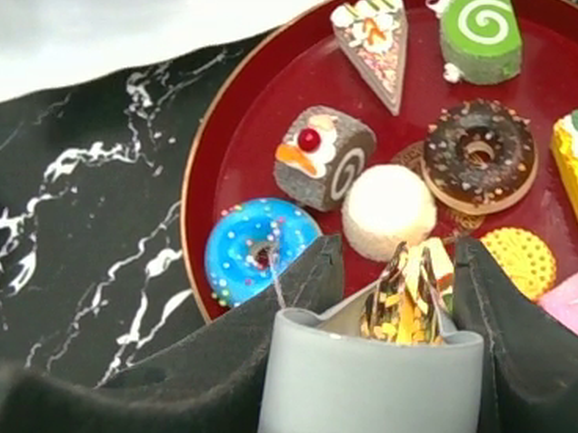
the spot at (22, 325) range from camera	46 centimetres
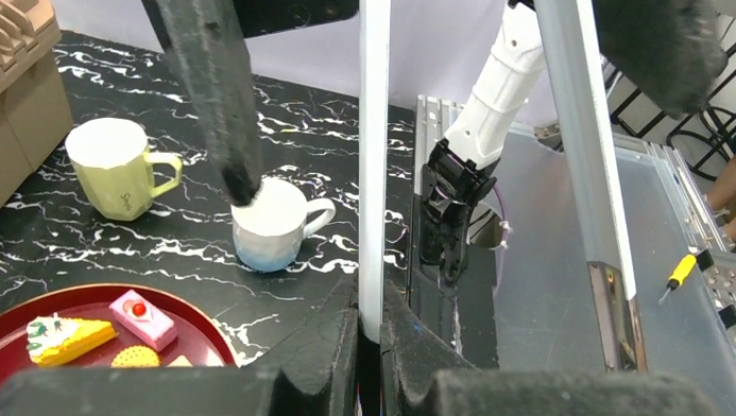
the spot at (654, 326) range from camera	66 centimetres
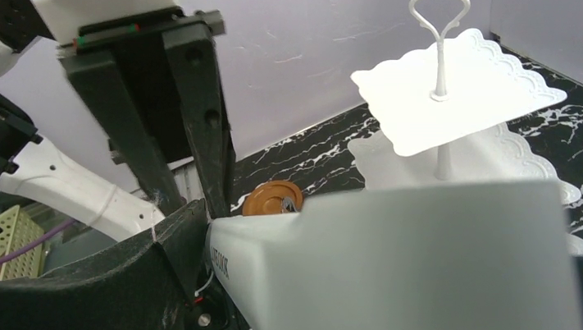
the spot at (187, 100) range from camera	18 centimetres
